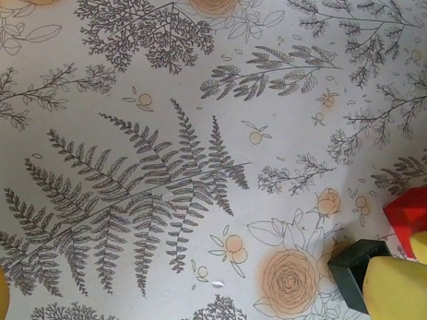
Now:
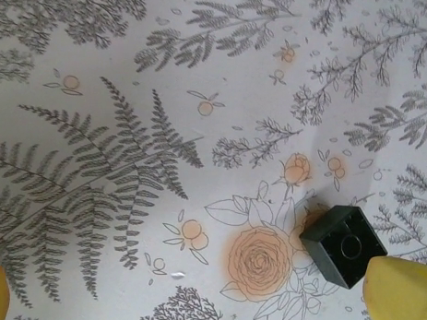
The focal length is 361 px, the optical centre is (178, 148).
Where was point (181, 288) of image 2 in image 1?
[219, 296]
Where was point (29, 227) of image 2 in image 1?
[95, 222]
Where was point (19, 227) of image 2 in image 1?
[86, 220]
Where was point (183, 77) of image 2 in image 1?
[239, 108]
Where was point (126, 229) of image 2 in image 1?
[178, 235]
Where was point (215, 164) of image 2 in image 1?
[259, 188]
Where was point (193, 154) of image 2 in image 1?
[241, 176]
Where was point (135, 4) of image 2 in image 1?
[205, 40]
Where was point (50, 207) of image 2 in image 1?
[114, 207]
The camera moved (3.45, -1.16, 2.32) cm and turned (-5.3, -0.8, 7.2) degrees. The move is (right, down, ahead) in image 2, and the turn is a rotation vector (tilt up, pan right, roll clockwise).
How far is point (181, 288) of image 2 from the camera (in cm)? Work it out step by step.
In image 1: (219, 296)
Lens distortion: small
Without the rotation = (219, 296) rotated by (5.3, 0.8, -7.2) degrees = (238, 252)
Shift in x = 238 − 181 = 57 px
Pixels from centre = 238 − 178 = 60 px
Depth = (focal length × move right − pixels from centre × move ahead) / shift = (361 × 3.45 − 60 × 2.32) / 57 = (1245.45 − 139.2) / 57 = 1106.25 / 57 = 19.4 cm
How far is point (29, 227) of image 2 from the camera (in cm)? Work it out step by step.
In image 1: (95, 222)
Lens distortion: small
Without the rotation = (95, 222) rotated by (5.3, 0.8, -7.2) degrees = (109, 197)
Shift in x = 109 − 29 = 80 px
Pixels from centre = 109 − 178 = -69 px
Depth = (focal length × move right − pixels from centre × move ahead) / shift = (361 × 3.45 − (-69) × 2.32) / 80 = (1245.45 − (-160.08)) / 80 = 1405.53 / 80 = 17.6 cm
